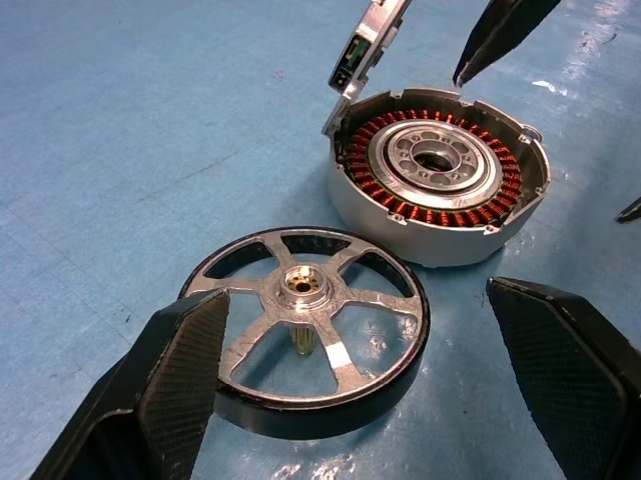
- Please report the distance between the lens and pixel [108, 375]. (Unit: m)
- roughly 0.066 m
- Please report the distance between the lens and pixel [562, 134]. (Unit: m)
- roughly 0.242 m
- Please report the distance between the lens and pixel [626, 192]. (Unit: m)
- roughly 0.214 m
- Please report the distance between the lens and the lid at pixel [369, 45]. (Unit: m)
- roughly 0.125 m
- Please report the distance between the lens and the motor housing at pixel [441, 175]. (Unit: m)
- roughly 0.167 m
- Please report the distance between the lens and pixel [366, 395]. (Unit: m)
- roughly 0.103 m
